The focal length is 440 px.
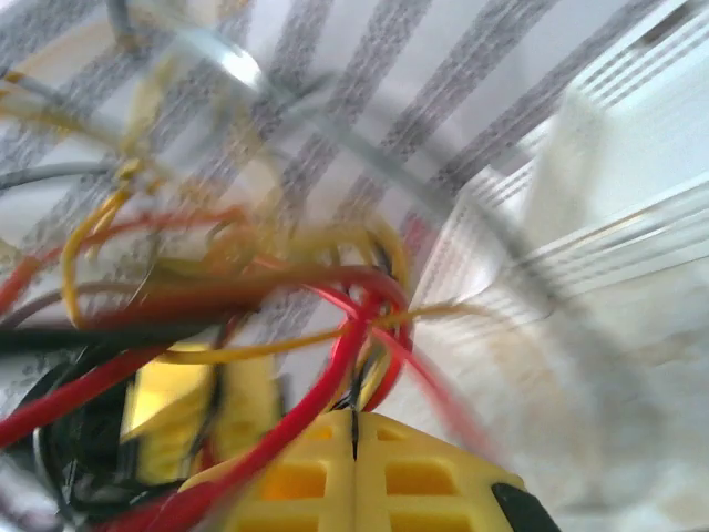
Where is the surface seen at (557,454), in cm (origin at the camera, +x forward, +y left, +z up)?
(35.7, -16.8, -15.2)

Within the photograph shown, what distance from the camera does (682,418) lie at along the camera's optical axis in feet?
0.94

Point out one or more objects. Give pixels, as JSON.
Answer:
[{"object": "red wire", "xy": [334, 361]}]

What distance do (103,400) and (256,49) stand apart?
85.0cm

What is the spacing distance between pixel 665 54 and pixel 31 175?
93.9cm

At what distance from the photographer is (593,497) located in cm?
30.9

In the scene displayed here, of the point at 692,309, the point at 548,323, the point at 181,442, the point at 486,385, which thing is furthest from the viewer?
the point at 486,385

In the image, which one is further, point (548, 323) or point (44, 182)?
point (44, 182)

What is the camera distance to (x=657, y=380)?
318 millimetres

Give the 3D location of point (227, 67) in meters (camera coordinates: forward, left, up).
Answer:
(0.900, 0.264, 0.423)

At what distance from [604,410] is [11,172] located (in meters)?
0.89

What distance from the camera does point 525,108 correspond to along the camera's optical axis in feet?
2.30

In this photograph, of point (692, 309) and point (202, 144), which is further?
point (202, 144)

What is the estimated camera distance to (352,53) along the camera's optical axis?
0.78 meters

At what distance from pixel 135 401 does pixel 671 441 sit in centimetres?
32.2

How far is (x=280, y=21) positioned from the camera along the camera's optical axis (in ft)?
2.60

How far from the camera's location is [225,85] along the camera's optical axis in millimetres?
893

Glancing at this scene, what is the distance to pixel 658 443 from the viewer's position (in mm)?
291
